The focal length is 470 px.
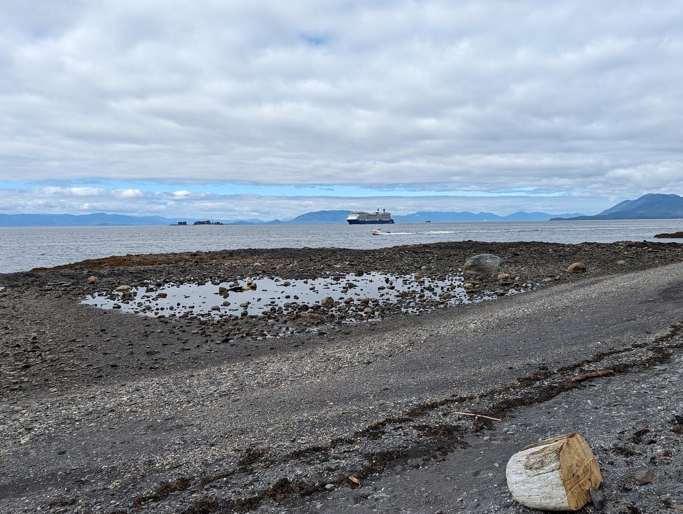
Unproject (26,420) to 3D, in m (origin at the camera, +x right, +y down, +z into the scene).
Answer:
(-5.74, 2.98, 8.68)

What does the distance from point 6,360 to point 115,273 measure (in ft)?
62.1

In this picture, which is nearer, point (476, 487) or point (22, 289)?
point (476, 487)

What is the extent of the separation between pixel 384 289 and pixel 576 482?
19.7 m

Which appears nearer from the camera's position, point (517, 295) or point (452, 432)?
point (452, 432)

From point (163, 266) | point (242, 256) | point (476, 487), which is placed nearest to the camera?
point (476, 487)

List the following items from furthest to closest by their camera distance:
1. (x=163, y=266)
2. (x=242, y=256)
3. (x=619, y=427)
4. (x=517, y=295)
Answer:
(x=242, y=256), (x=163, y=266), (x=517, y=295), (x=619, y=427)

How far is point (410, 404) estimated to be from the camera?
844cm

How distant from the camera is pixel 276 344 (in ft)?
47.4

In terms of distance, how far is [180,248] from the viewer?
237 feet

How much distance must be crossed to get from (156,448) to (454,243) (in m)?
43.0

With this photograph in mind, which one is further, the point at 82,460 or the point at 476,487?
the point at 82,460

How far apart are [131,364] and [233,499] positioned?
27.3 feet

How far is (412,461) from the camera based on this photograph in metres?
6.32

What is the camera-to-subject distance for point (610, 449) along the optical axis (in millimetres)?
6068

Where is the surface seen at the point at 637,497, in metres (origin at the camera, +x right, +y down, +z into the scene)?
(3.13, 2.54, 4.97)

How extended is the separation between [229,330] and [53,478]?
9.59 m

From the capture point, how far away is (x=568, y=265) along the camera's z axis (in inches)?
1282

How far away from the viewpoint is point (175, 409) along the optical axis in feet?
29.6

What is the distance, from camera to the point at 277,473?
626 cm

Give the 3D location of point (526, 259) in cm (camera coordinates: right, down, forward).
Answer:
(1446, 24, 3688)

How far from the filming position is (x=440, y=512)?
16.7ft

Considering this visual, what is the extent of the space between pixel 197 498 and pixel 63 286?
79.1 ft
